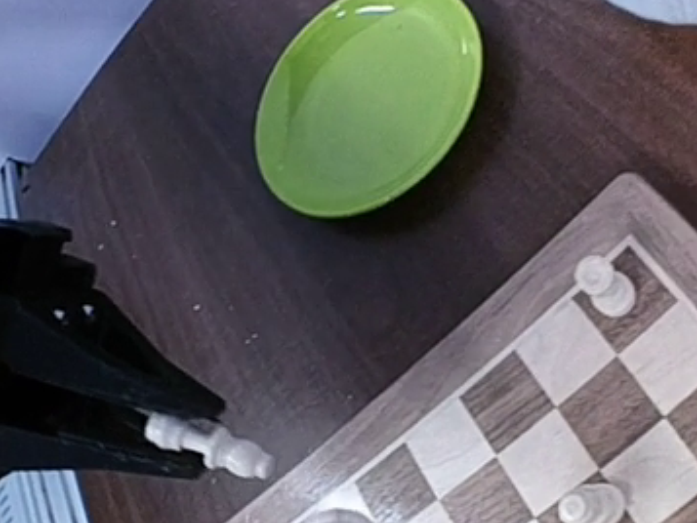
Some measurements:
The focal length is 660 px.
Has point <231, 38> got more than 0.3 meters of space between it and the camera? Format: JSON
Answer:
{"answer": true}
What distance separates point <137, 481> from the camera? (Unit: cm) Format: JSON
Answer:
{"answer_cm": 40.3}
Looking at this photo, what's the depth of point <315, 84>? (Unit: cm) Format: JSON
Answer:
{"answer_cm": 39.5}
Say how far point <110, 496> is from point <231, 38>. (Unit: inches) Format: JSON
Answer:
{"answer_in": 13.7}
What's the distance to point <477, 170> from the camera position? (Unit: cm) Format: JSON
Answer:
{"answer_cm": 32.2}
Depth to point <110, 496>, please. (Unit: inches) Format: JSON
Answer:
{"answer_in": 16.3}
